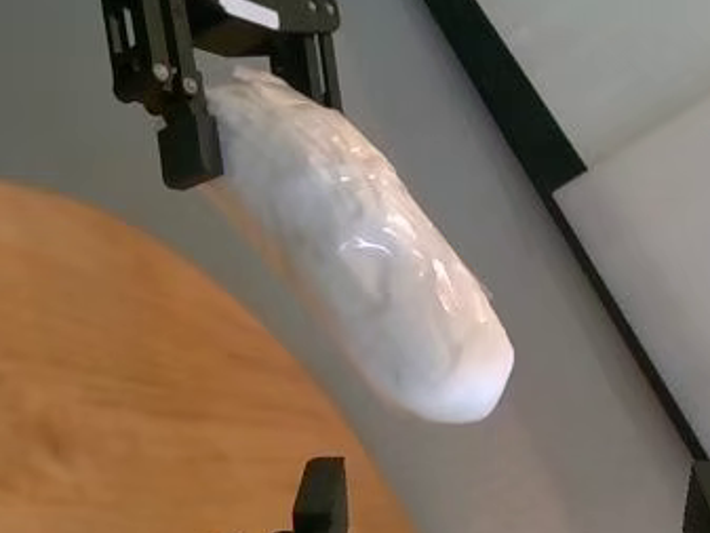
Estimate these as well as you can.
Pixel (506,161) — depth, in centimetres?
Its depth is about 89.3 centimetres.

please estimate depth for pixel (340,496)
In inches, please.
It's 6.3 inches away.

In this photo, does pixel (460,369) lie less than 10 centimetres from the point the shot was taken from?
No

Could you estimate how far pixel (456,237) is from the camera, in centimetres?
It's 88.8 centimetres away.

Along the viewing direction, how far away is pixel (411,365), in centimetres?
Its depth is about 22.4 centimetres.

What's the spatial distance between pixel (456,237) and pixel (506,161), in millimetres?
Roughly 100 millimetres in a straight line.

